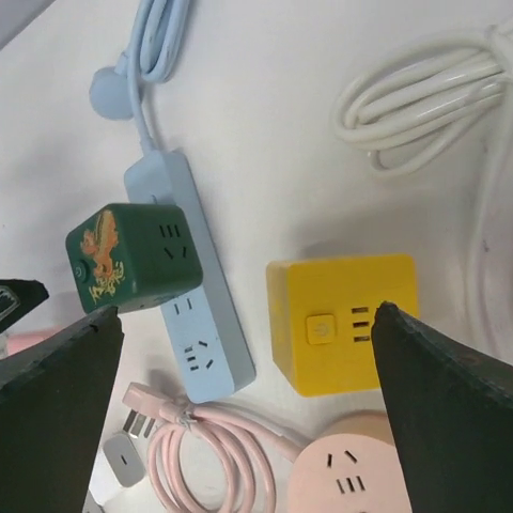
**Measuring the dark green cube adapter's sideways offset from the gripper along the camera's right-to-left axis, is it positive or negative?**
positive

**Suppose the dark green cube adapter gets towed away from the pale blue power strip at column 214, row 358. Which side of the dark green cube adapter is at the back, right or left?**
right

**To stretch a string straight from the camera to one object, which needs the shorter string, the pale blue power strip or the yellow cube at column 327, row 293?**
the yellow cube

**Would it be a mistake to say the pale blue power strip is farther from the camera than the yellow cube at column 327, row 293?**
no

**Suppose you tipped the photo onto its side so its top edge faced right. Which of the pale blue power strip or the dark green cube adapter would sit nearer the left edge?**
the pale blue power strip

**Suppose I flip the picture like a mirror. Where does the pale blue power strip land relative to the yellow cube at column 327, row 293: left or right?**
right

